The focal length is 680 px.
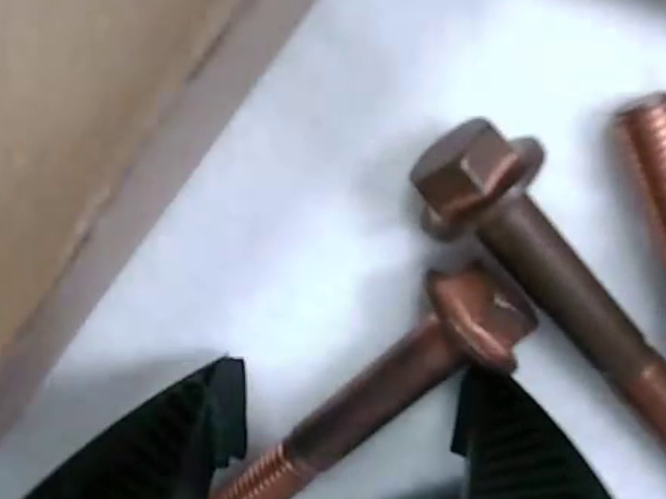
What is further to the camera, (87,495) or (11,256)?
(11,256)

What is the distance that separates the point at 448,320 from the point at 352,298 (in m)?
0.017

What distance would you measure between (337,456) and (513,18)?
0.247ft

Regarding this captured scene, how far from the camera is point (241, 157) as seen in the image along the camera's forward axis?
106 mm

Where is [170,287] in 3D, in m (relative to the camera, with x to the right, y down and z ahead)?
(-0.027, 0.006, 0.113)

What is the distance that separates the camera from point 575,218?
0.110 metres

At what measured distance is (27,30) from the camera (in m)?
0.100

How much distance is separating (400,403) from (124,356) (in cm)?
4.9

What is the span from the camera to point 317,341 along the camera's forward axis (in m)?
0.116

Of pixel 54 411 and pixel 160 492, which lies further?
pixel 54 411

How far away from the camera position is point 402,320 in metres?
0.115

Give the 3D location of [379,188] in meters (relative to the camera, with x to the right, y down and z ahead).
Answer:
(0.007, -0.010, 0.108)

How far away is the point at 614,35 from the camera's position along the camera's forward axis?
0.102m

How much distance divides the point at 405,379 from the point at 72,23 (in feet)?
0.247

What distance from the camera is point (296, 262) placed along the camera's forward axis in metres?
0.112

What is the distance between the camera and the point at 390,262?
11.2cm

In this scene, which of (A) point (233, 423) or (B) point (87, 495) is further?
(A) point (233, 423)

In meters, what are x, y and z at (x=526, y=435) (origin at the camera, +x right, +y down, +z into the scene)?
(0.029, 0.028, 0.104)

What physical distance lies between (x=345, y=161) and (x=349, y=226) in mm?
10

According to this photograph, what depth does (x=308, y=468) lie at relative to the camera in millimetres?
119
